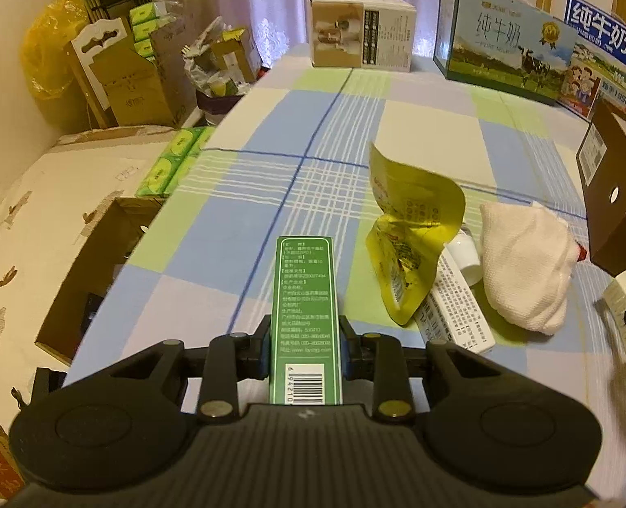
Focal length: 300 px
Prompt: How far is the long green box at (306,281) from me, looking through this camera, in mm? Digits only. If something is missing from the image, reply absent.
Response: 142

Prompt: Point to the checked tablecloth, then give the depth in mm. If something is missing from the image, reply absent.
Response: (241,216), 272 millimeters

Prompt: Give the pixel coordinates of a beige carton. If something is missing from the image, reply absent.
Response: (360,30)

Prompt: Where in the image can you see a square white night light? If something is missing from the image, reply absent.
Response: absent

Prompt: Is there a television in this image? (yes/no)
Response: No

Prompt: Depth of point (479,386) from the viewer, in mm? Digits only.
Response: 63

